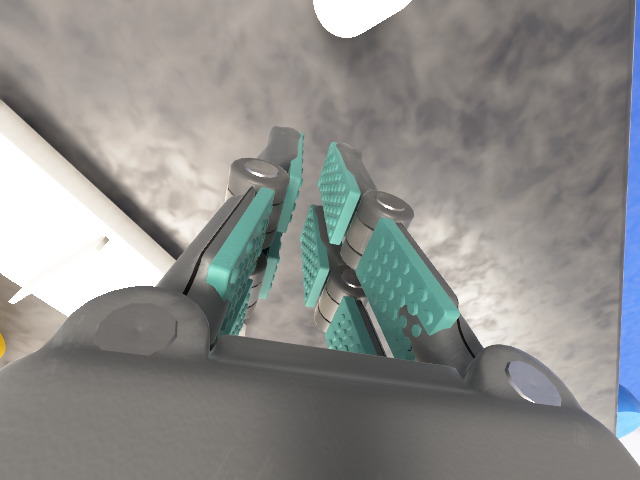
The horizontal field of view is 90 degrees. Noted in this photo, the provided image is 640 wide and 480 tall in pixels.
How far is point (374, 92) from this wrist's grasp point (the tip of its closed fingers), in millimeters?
244

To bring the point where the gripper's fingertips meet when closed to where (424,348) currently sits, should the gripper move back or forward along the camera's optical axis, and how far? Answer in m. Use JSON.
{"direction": "back", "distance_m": 0.066}

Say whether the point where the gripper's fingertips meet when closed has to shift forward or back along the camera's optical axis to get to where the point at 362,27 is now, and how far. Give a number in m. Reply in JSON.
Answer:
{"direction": "forward", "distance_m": 0.108}

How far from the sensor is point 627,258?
1.727 metres

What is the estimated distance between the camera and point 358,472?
30 millimetres

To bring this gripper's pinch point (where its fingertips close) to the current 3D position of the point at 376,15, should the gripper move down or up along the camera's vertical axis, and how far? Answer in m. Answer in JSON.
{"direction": "up", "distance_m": 0.129}

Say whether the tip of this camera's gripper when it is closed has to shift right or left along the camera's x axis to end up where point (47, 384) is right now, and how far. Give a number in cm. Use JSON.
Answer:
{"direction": "left", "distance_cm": 1.7}

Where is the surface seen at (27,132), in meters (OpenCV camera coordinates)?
(-0.286, -0.105, 0.311)

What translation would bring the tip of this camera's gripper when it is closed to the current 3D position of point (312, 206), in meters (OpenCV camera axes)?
(0.004, -0.003, 0.016)

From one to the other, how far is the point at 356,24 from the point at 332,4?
0.021 meters

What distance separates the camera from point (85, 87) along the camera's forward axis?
30.3 centimetres

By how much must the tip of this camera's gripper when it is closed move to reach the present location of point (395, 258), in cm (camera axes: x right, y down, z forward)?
(2.5, 1.7, -5.3)

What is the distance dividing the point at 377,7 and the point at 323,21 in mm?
92

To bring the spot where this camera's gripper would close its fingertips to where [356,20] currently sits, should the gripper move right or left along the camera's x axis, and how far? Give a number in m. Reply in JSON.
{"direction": "right", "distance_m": 0.032}

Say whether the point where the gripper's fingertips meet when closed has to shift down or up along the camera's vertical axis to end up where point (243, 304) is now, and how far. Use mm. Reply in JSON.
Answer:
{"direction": "down", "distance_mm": 30}

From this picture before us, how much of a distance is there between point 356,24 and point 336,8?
1.8cm

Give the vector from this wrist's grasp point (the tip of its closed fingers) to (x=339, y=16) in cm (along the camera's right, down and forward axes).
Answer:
(2.1, -14.8, 10.0)

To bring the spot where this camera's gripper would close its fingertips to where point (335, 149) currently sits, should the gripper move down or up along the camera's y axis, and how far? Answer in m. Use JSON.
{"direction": "up", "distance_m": 0.023}

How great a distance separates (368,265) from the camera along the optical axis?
0.087 metres

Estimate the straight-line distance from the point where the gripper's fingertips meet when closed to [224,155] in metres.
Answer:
0.253
